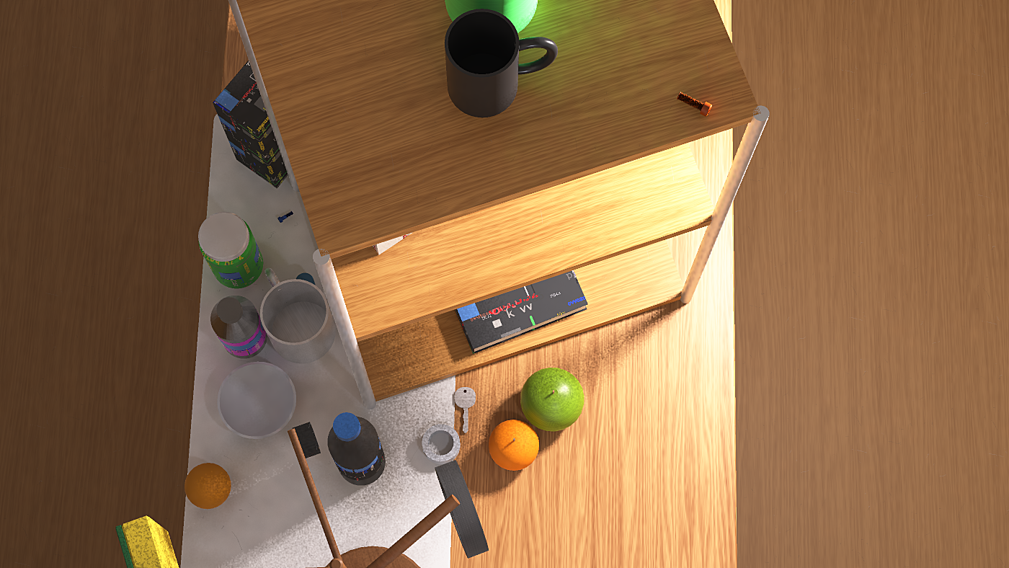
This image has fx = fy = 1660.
(1) The jar at [230, 249] width? (Unit: feet) Format: JSON
Solution: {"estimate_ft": 0.2}
